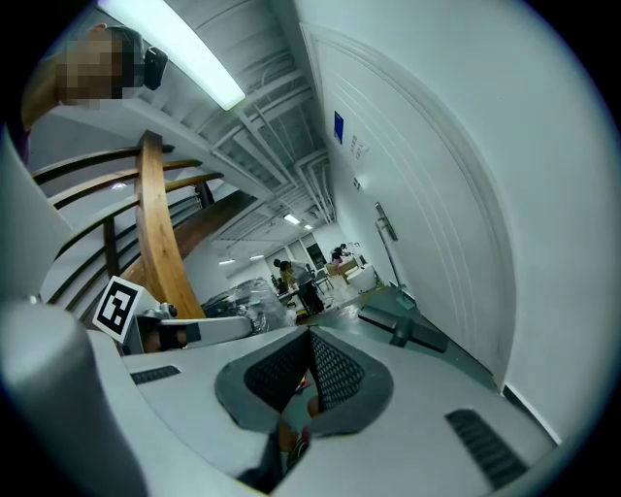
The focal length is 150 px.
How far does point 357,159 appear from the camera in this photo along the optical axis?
3.339 ft

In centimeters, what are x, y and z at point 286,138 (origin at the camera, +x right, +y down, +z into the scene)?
(-32.3, -151.4, 165.9)

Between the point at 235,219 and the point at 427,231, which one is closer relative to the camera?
the point at 427,231

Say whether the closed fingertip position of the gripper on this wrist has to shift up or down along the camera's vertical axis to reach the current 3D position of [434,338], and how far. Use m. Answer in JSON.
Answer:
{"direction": "down", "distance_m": 0.177}

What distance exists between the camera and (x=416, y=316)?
1.217 meters

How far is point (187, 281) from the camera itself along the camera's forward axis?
0.613 m

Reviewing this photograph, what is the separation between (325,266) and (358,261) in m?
1.334

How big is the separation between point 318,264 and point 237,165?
160.55 inches

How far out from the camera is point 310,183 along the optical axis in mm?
2745

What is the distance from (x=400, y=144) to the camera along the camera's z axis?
520 mm

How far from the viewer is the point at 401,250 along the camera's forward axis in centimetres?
111.5

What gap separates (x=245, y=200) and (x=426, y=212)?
7.068 feet

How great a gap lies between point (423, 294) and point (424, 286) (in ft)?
0.385

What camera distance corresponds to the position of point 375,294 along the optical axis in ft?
7.714

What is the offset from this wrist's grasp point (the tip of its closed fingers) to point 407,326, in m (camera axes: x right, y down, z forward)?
(0.256, 0.141, 0.211)

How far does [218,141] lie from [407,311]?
263.4cm

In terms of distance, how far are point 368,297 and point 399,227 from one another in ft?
6.021

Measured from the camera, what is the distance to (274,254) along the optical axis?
537.4 centimetres

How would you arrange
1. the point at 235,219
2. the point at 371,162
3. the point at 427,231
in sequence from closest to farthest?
the point at 427,231
the point at 371,162
the point at 235,219

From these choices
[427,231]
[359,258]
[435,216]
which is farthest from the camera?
[359,258]

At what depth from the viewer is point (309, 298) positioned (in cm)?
309.0

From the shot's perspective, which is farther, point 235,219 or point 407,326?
point 235,219

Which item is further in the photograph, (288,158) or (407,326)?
(288,158)

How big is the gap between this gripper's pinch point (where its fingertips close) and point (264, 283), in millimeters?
1493

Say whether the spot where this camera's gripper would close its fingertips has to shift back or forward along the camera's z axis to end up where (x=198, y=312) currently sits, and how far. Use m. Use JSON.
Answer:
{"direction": "forward", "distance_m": 0.489}

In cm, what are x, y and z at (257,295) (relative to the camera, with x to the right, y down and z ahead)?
(-48.4, 39.6, 126.2)

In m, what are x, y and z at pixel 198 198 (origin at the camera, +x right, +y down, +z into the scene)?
(-2.728, -1.297, 2.941)
